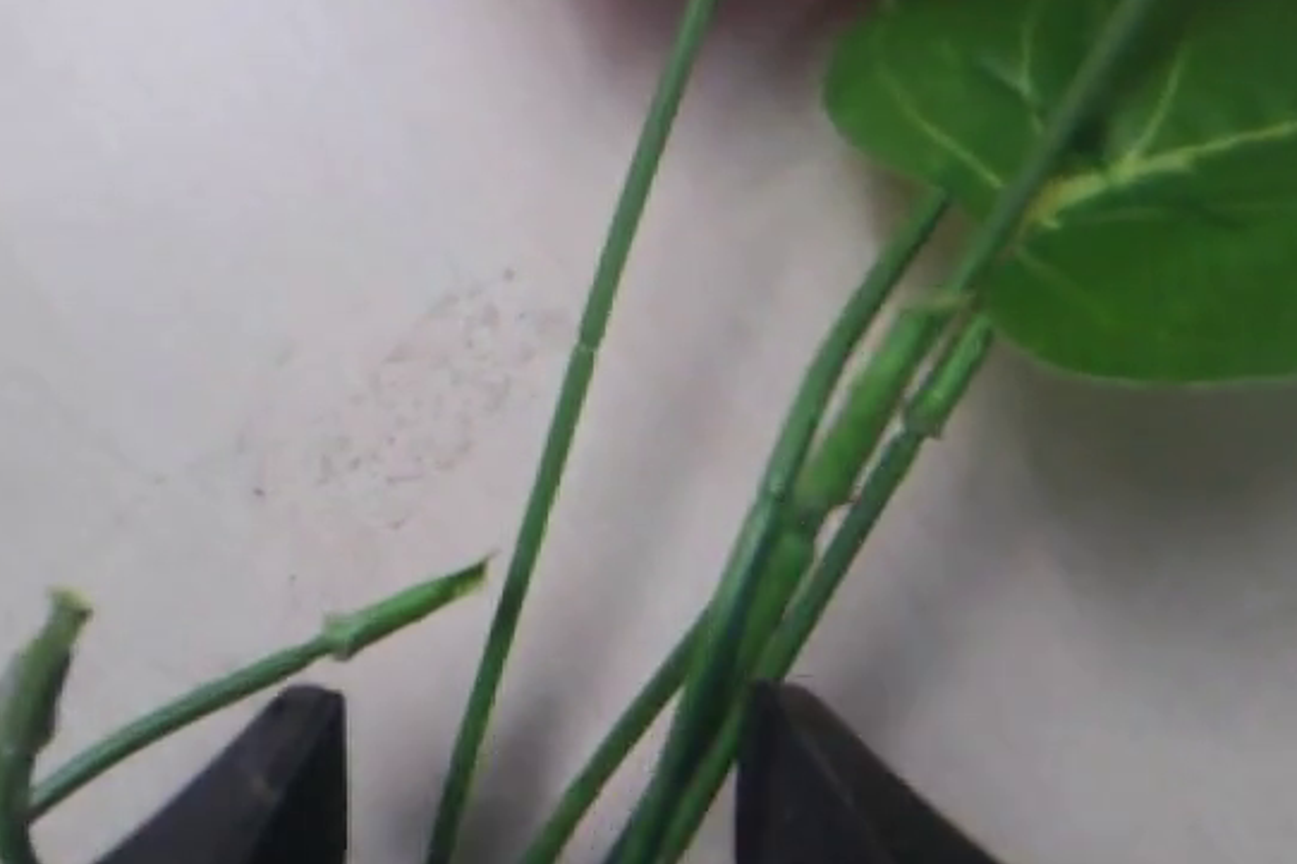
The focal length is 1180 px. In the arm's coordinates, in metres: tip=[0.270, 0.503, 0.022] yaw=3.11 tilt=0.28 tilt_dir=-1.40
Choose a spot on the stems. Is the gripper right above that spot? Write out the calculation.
Stems: pixel (750, 623)
Where the gripper would land: (556, 689)
Error right in the image ≈ 0.024 m
Error up in the image ≈ 0.010 m
Image right, in the arm's axes = (cos(yaw), sin(yaw)) = (cos(3.11), sin(3.11)) = (-1.000, 0.032)
Image up, in the arm's axes = (-sin(yaw), cos(yaw)) = (-0.032, -1.000)
Move = error right × image right + error up × image up = 0.024 × (-1.000, 0.032) + 0.010 × (-0.032, -1.000) = (-0.024, -0.009) m
New position = tip + move = (0.270, 0.503) + (-0.024, -0.009) = (0.246, 0.494) m
Distance to move = √((-0.024)² + (-0.009)²) = 0.026 m
Lined up (within 0.02 m)? 0.026 ≥ 0.02, so no
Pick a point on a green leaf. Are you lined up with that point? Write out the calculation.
Green leaf: pixel (1094, 171)
Where the gripper would land: (556, 689)
Error right in the image ≈ 0.050 m
Error up in the image ≈ 0.059 m
Image right, in the arm's axes = (cos(yaw), sin(yaw)) = (cos(3.11), sin(3.11)) = (-1.000, 0.032)
Image up, in the arm's axes = (-sin(yaw), cos(yaw)) = (-0.032, -1.000)
Move = error right × image right + error up × image up = 0.050 × (-1.000, 0.032) + 0.059 × (-0.032, -1.000) = (-0.052, -0.057) m
New position = tip + move = (0.270, 0.503) + (-0.052, -0.057) = (0.218, 0.446) m
Distance to move = √((-0.052)² + (-0.057)²) = 0.077 m
Lined up (within 0.02 m)? 0.077 ≥ 0.02, so no
